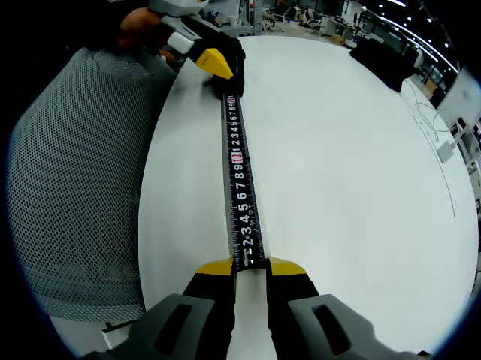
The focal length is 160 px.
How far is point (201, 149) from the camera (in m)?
0.17
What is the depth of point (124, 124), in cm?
16.6
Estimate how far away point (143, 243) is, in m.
0.13
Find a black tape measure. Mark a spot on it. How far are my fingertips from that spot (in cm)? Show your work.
Where the fingertips would meet: pixel (251, 257), depth ≈ 12.5 cm
Black tape measure: pixel (243, 219), depth ≈ 12.9 cm
Forward = object depth - fingertip depth = 12.9 - 12.5 = 0.4 cm
Right of the fingertips ≈ -0.7 cm
Down from the fingertips ≈ -3.3 cm
Straight-line distance = √(forward² + right² + down²) = √(0.4² + (-0.7)² + (-3.3)²) = 3.4 cm
